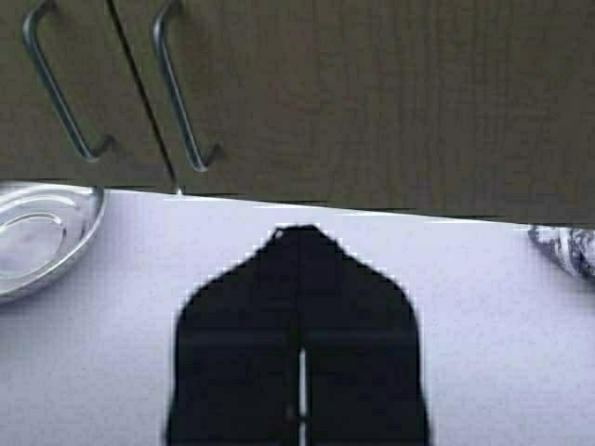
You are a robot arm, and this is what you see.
Query: What's the distance to pixel (252, 233) from the camera position? Answer in a sentence.
Result: The camera is separated from pixel (252, 233) by 778 millimeters.
Query: Give an estimate of the distance between pixel (40, 204) and pixel (97, 100). Answer in a sentence.
Result: A straight line from pixel (40, 204) to pixel (97, 100) would be 554 millimeters long.
Query: How much distance lies between pixel (162, 343) and pixel (431, 287), point to point? Answer in a sentence.
Result: Pixel (162, 343) and pixel (431, 287) sit about 311 millimeters from each other.
Query: Using depth, how far is pixel (92, 340) from pixel (252, 233)? Answer in a sentence.
Result: The 3D distance between pixel (92, 340) and pixel (252, 233) comes to 229 millimeters.
Query: Tell me how far into the scene pixel (119, 310) sits, measured from the camera. Answer in a sentence.
Result: The camera depth at pixel (119, 310) is 707 millimeters.
Query: How far is pixel (97, 100) from where the picture was taken? Answer in a sentence.
Result: From where the picture was taken, pixel (97, 100) is about 345 millimeters away.
Query: quick check: pixel (92, 340) or pixel (40, 204) closer to cam? Answer in a sentence.
Result: Of the two, pixel (92, 340) and pixel (40, 204), the one nearest the camera is pixel (92, 340).
Query: What depth does the camera see pixel (431, 287) at? Answer in a sentence.
Result: Looking through the camera, pixel (431, 287) is about 687 millimeters away.
